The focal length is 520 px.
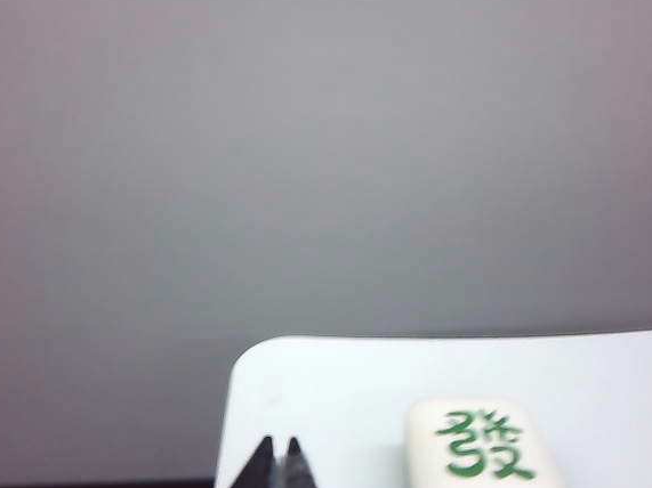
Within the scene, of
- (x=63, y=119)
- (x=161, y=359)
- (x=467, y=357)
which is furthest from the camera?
(x=161, y=359)

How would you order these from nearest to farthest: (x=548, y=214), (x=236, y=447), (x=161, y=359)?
(x=236, y=447) → (x=548, y=214) → (x=161, y=359)

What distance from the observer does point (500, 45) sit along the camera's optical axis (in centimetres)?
68.3

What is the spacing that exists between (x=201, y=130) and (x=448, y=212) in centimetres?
38.2

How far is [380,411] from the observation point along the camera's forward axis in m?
0.420

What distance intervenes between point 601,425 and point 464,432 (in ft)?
0.489

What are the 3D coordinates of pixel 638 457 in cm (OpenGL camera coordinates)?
(22.3, -15.3, -36.8)

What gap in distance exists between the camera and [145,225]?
0.783m

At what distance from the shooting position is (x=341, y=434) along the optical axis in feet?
1.312

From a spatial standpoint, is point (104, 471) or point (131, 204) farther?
point (104, 471)

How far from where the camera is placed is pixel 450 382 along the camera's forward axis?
1.459 ft

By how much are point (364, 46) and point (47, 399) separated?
82.1 cm

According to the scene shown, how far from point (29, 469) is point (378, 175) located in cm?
91.6

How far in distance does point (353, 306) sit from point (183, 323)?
0.945ft

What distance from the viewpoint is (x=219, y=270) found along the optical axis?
32.56 inches

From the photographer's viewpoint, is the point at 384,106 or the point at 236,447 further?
the point at 384,106

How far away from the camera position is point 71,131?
712 millimetres

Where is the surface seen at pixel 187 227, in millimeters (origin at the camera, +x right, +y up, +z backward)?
(-210, 25, -788)

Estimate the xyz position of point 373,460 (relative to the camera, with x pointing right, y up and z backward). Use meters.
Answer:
(0.035, -0.158, -0.378)

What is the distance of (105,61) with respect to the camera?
67.1 cm

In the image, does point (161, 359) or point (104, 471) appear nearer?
point (161, 359)

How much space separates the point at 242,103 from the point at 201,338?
0.412 meters

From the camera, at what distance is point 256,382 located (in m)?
0.451
